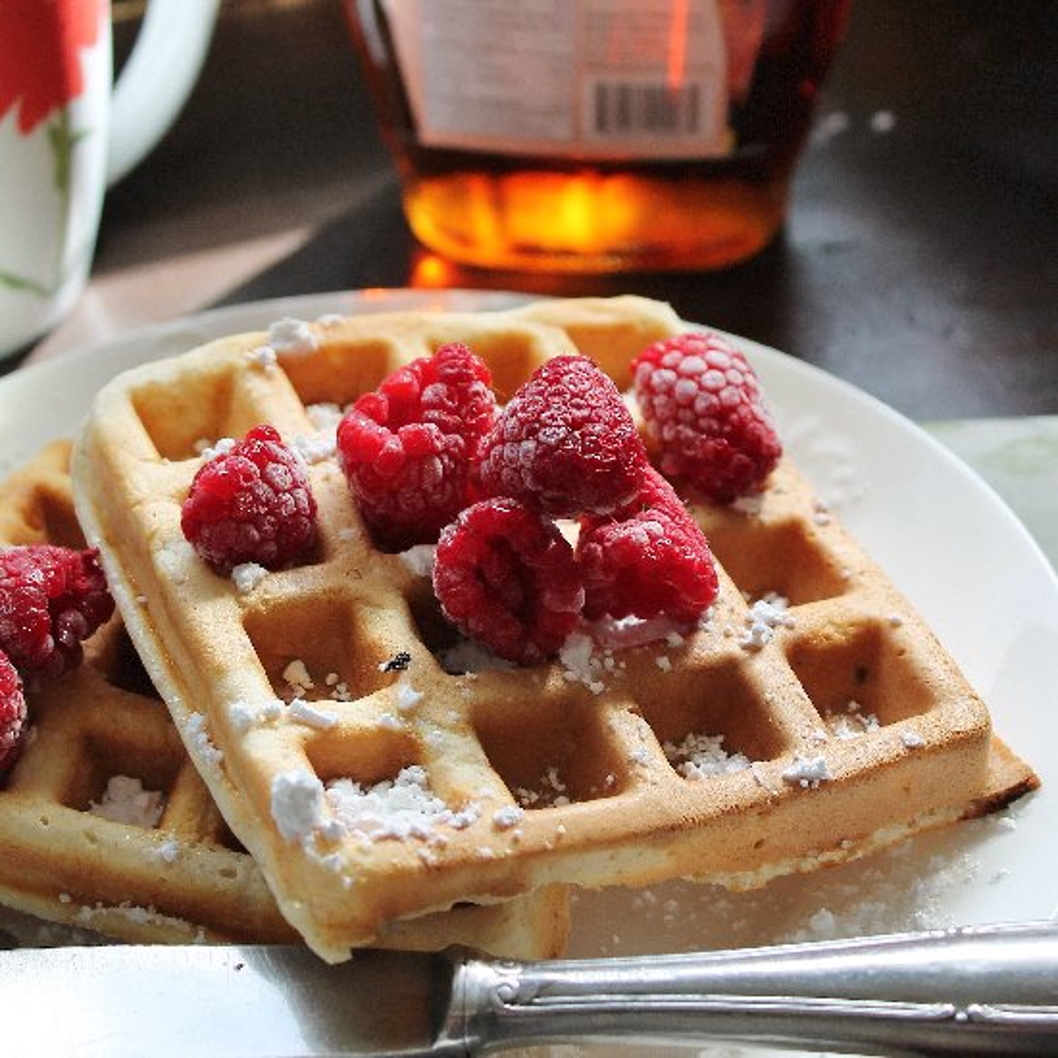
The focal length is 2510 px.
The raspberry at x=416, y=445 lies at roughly 331 mm from the camera.
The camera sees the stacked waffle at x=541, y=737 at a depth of 327 mm.
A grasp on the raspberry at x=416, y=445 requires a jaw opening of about 18 mm.
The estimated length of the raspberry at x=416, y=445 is 29 mm.
